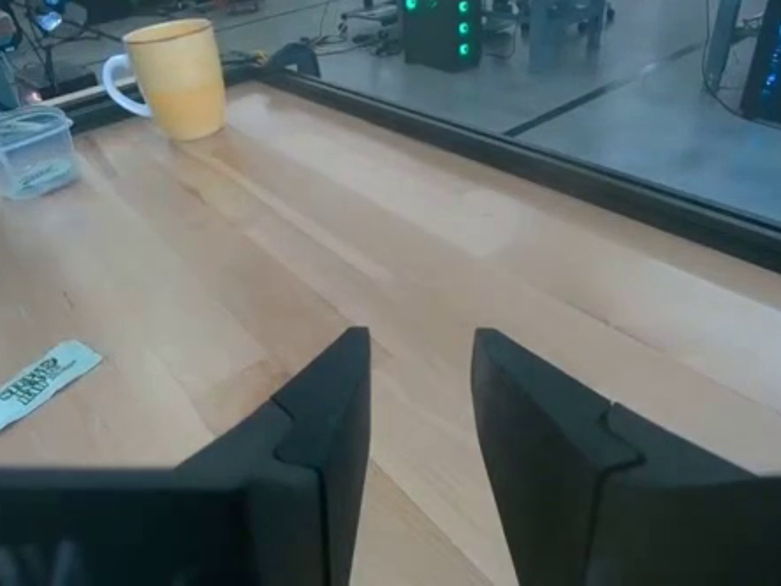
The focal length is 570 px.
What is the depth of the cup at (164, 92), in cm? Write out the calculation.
Physical span ≈ 11.2 cm
Edge pixels: (153, 24), (173, 139)
Apparent span = √((173 − 153)² + (139 − 24)²) = 117 px
Distance from the camera = focal length × physical span ÷ apparent span = 570 × 11.2 ÷ 117 = 54.6 cm
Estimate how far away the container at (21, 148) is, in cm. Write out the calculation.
Physical span ≈ 8.1 cm
Edge pixels: (8, 111), (32, 196)
Apparent span = √((32 − 8)² + (196 − 111)²) = 88 px
Distance from the camera = focal length × physical span ÷ apparent span = 570 × 8.1 ÷ 88 = 52.5 cm
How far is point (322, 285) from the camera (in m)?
0.356
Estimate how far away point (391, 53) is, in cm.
378.7
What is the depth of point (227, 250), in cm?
40.5
